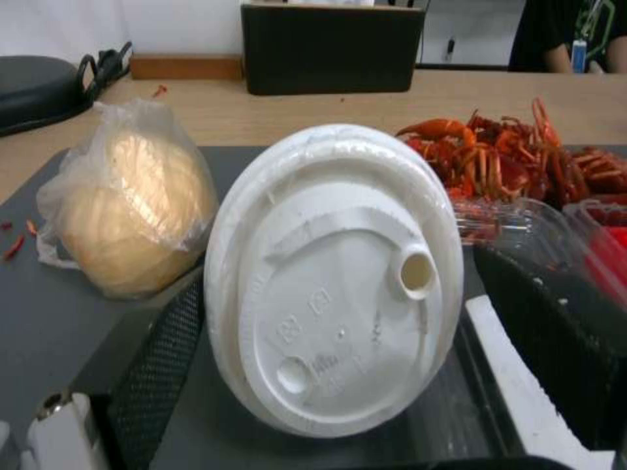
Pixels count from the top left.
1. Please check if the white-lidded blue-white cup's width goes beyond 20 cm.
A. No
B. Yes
A.
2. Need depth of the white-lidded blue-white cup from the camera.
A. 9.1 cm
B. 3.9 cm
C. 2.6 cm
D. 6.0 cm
A.
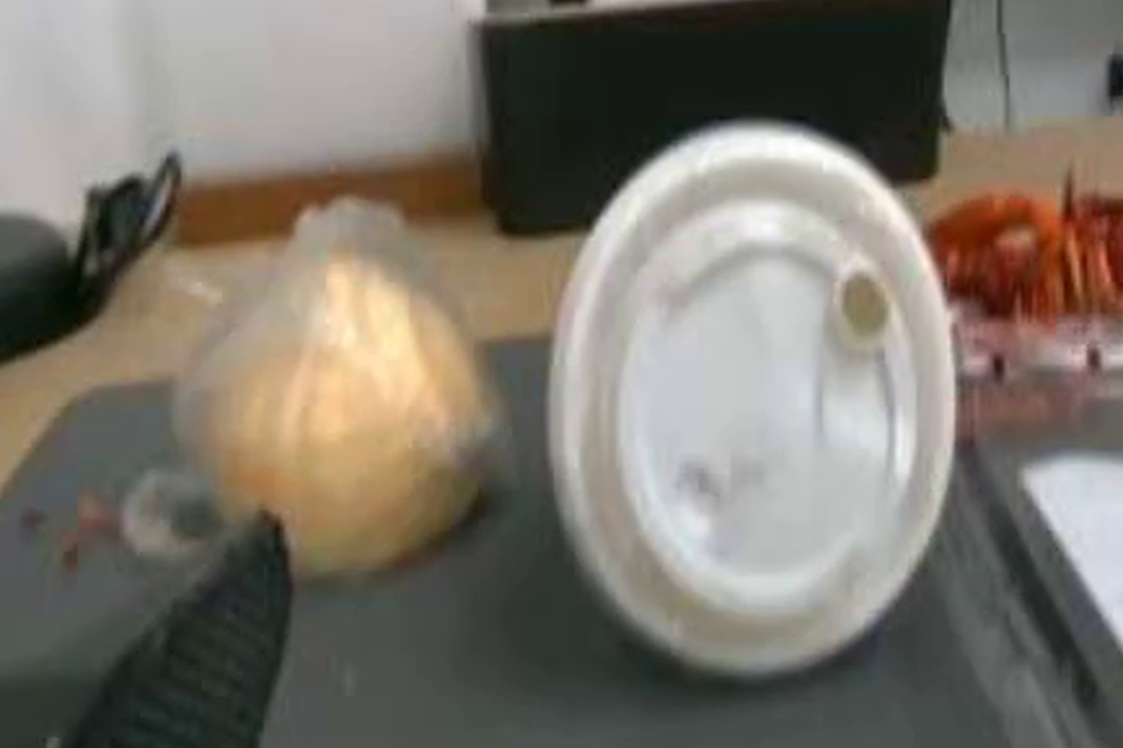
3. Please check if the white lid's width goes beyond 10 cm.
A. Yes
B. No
B.
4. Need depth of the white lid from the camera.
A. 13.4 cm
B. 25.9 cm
B.
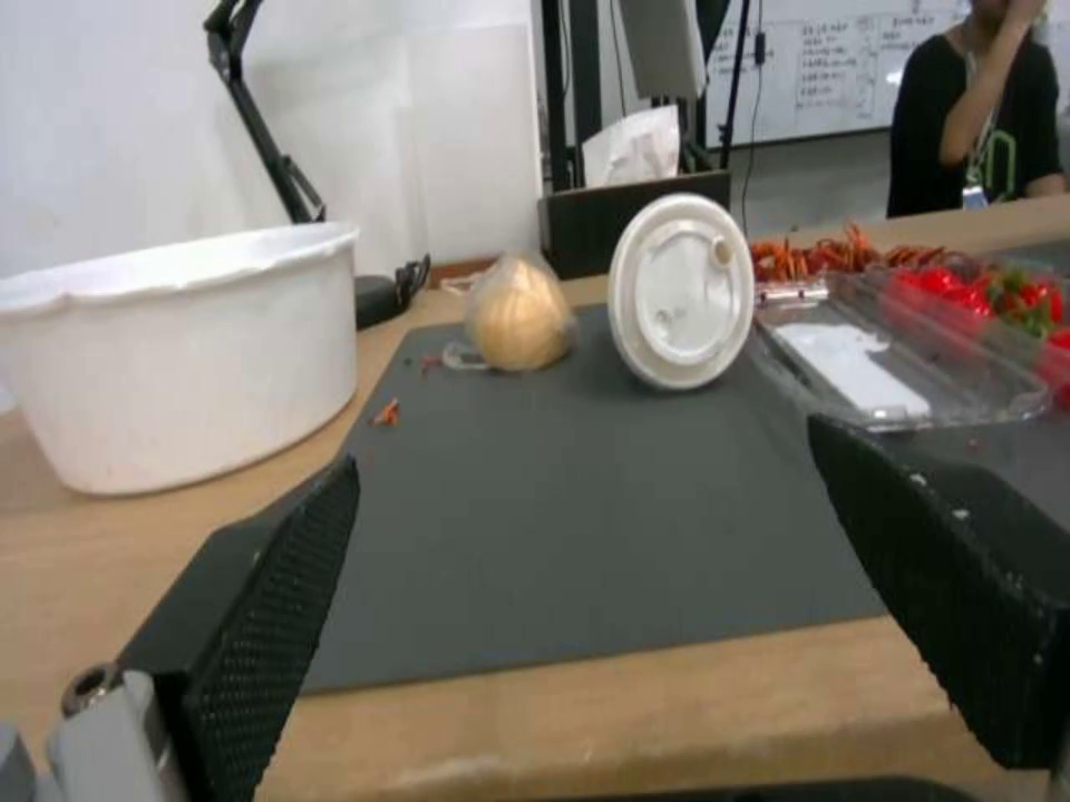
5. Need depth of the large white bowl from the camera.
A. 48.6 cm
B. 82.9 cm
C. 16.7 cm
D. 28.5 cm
D.
